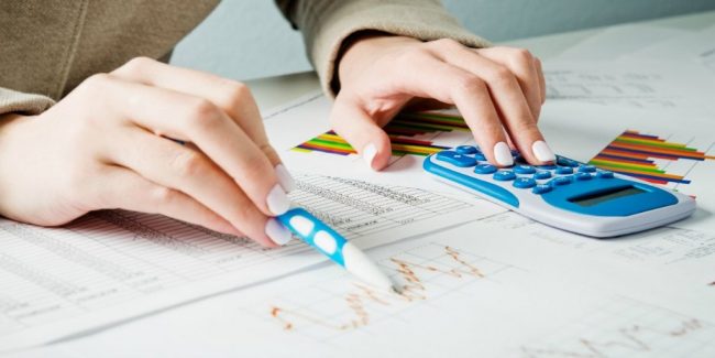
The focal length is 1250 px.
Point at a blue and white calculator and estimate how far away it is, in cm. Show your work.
Position in the image: (563, 192)
Edges: (422, 165), (686, 216)
Apparent size = √((686 − 422)² + (216 − 165)²) = 269 px
Physical size ≈ 12.3 cm
Depth = focal length × physical size / apparent size = 1250 × 12.3 / 269 = 57.2 cm
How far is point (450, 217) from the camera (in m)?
0.573
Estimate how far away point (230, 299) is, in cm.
49.3
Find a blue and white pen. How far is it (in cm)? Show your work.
Position in the image: (334, 247)
Edges: (286, 212), (398, 291)
Apparent size = √((398 − 286)² + (291 − 212)²) = 137 px
Physical size ≈ 5.6 cm
Depth = focal length × physical size / apparent size = 1250 × 5.6 / 137 = 51.1 cm
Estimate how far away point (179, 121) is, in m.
0.508
